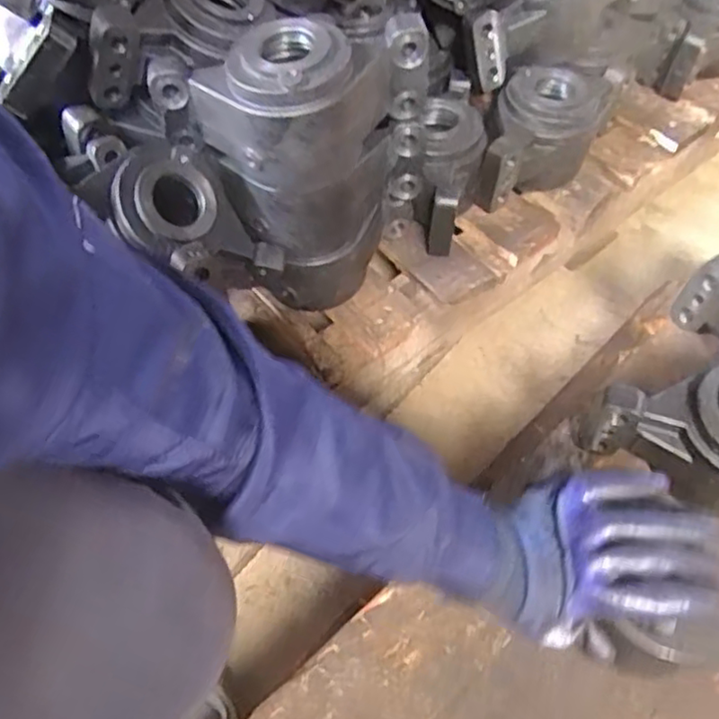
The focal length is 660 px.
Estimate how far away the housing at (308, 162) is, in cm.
62.1
